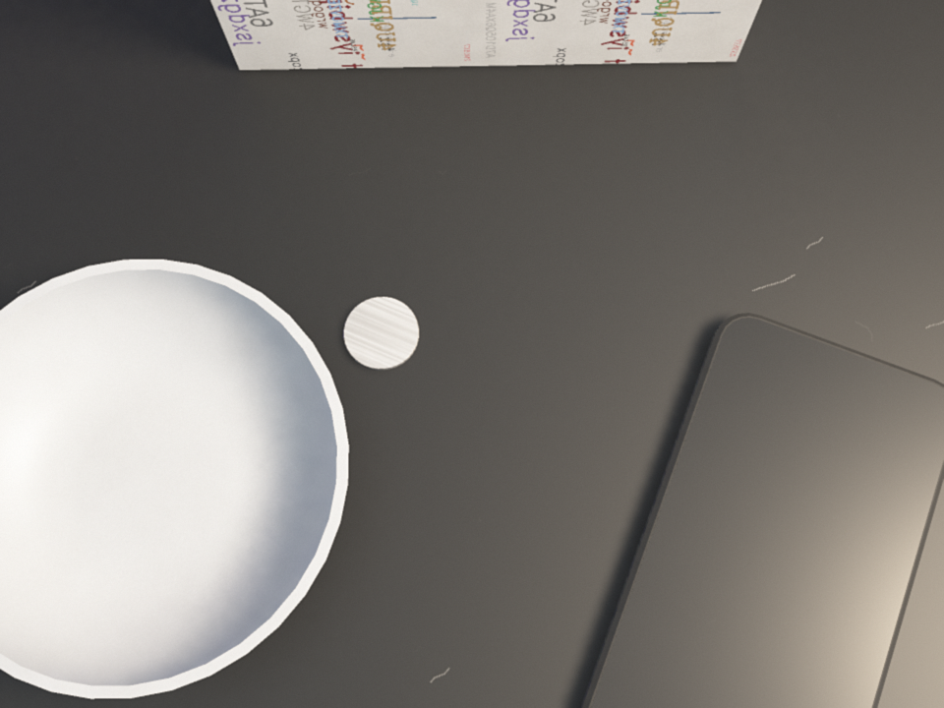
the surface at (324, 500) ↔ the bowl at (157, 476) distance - 55 millimetres
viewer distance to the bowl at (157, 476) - 320 millimetres
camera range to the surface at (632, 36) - 342 millimetres
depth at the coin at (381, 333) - 333 millimetres
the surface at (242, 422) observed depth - 324 millimetres
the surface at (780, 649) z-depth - 301 millimetres
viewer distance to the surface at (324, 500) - 301 millimetres
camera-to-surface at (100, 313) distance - 319 millimetres
